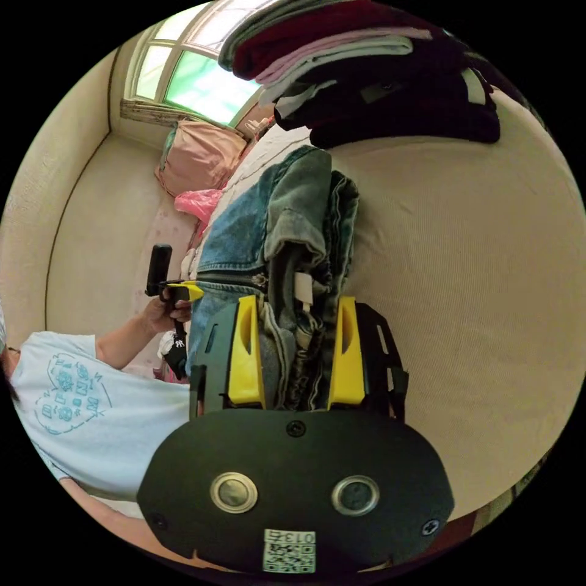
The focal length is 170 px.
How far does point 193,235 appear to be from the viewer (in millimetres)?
1888

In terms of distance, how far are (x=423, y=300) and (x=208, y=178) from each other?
6.885ft

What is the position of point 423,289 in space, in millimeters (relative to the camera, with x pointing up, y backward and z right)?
(9, -128, 119)

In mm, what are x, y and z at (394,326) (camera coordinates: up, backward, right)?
(-26, -143, 96)

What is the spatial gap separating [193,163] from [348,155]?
1.907m

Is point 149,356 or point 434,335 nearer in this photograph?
point 434,335

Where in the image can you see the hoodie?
(293, 244)

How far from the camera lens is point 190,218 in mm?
1989

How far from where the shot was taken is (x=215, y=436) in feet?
0.137

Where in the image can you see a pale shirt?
(79, 415)

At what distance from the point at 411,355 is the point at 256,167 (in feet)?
2.372

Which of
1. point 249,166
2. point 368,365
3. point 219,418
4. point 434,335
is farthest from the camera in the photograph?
point 249,166

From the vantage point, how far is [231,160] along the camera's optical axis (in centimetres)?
129.9

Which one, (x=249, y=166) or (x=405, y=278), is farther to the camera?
(x=249, y=166)

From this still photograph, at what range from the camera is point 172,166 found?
1.284 metres

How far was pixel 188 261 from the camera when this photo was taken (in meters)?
0.901

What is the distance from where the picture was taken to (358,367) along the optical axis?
0.070 metres

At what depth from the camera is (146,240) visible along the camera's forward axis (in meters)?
1.679

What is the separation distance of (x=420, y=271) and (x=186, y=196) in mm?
1295
